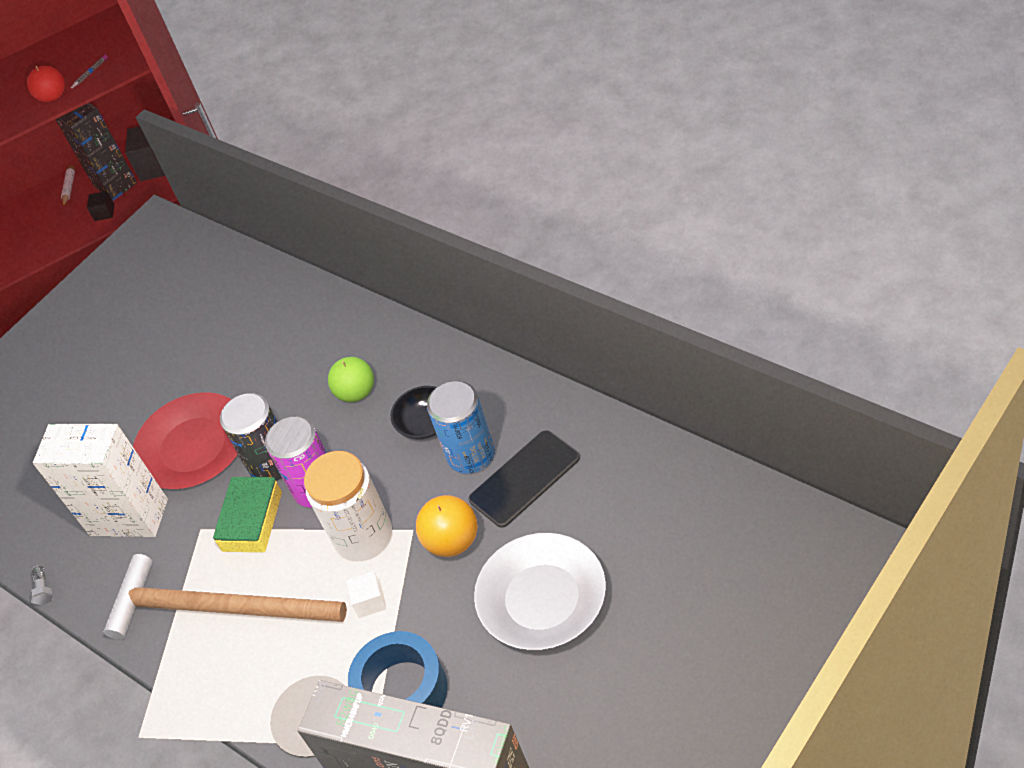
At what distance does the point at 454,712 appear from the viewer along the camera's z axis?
56.85 inches

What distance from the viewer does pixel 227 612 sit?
173.3 centimetres

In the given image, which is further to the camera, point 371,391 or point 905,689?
point 371,391

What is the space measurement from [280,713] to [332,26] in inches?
99.50

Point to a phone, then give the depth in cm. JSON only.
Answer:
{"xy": [523, 478], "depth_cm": 178.5}

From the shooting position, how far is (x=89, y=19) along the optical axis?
112.67 inches

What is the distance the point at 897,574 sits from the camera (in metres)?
1.19

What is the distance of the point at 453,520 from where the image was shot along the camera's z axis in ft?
5.56

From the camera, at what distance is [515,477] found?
5.869 feet

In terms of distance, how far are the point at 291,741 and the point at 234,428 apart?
1.338 feet

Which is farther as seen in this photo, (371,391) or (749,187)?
(749,187)

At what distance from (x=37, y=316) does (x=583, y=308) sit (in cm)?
90.5

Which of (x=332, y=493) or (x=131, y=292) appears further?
(x=131, y=292)

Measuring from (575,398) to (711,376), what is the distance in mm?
207

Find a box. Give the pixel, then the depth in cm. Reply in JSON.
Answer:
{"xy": [101, 479], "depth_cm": 174.4}

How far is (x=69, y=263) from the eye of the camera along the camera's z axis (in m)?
3.23

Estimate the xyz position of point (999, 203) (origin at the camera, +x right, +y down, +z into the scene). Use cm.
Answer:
(103.4, -38.3, 292.6)

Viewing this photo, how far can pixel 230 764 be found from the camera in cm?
244.0

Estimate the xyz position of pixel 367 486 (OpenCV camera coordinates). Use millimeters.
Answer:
(-176, 125, 1680)
